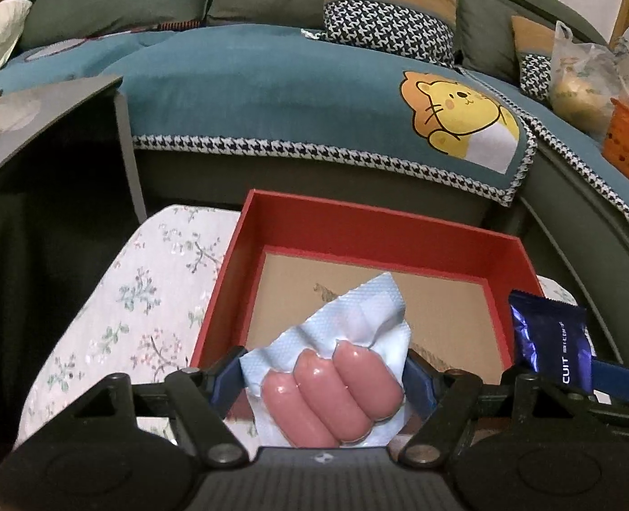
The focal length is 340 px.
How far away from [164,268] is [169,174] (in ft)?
0.906

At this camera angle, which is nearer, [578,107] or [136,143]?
[136,143]

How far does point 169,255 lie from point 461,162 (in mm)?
461

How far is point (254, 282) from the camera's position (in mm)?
311

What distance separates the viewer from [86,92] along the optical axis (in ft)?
1.059

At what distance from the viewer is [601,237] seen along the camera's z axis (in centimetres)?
36.3

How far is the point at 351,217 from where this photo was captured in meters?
0.317

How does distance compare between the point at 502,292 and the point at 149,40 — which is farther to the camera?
the point at 149,40

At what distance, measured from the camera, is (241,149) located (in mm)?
474

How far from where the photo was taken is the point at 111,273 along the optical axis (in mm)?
300

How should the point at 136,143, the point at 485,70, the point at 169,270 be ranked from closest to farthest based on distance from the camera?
the point at 169,270 → the point at 136,143 → the point at 485,70

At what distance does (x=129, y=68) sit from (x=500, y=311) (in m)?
0.623

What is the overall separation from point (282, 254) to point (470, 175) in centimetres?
37.5

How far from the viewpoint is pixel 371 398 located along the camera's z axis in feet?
0.384

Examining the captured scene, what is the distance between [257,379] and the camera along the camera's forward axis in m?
0.128

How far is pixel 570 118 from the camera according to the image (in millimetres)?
562

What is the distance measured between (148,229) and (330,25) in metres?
0.668

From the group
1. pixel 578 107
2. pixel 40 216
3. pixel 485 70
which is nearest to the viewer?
pixel 40 216

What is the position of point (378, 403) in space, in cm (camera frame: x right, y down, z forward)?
(2.4, 5.6, 11.7)

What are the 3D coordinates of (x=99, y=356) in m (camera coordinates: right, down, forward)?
(-0.187, 0.084, 0.238)

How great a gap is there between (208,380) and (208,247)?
0.827 feet

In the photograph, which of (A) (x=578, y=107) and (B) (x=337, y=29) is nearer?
(A) (x=578, y=107)

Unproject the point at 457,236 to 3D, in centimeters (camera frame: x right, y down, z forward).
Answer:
(14.4, -2.1, 31.8)
